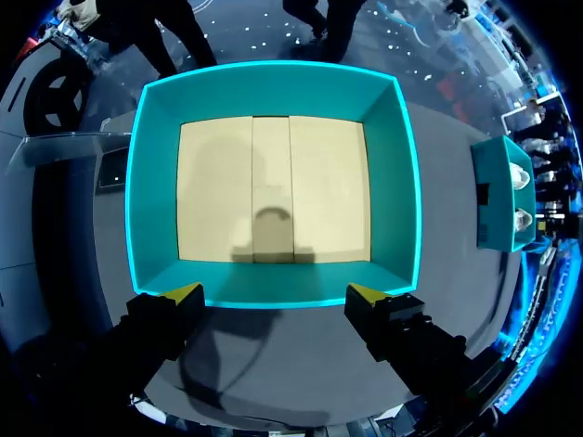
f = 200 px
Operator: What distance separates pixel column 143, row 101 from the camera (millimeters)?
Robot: About 178 millimeters.
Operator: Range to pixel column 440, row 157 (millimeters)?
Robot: About 358 millimeters.
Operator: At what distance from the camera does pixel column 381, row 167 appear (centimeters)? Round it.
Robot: About 29 centimeters.
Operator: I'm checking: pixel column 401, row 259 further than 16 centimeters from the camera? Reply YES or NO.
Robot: YES.
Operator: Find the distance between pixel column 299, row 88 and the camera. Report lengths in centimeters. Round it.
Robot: About 25 centimeters.
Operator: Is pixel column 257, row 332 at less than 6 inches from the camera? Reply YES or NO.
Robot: NO.
